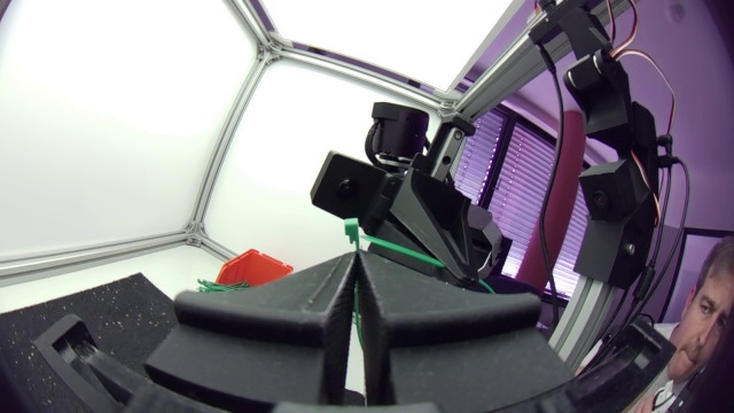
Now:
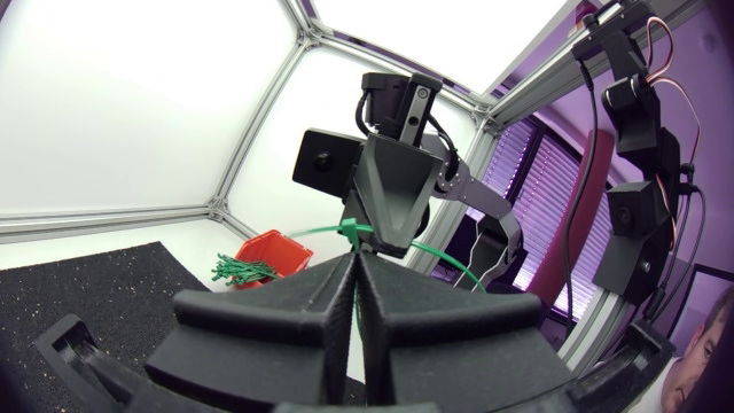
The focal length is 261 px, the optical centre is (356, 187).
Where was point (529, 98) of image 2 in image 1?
[494, 88]
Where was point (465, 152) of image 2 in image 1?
hidden
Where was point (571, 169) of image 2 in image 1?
[547, 153]
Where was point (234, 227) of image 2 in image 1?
[213, 250]
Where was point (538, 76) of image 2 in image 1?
[501, 65]
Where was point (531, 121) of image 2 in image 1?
[500, 110]
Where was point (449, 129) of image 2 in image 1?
hidden
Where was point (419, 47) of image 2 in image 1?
[378, 50]
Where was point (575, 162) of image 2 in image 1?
[549, 146]
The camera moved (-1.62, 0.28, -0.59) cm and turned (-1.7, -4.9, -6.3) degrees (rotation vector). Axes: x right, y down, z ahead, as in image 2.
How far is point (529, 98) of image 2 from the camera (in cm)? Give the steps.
Same point in image 1: (494, 88)
Lens distortion: too large to triangulate
Depth ≈ 51.4 cm
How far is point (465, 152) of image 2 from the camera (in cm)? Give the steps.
Same point in image 1: hidden, so can't triangulate
Depth ≈ 79.6 cm
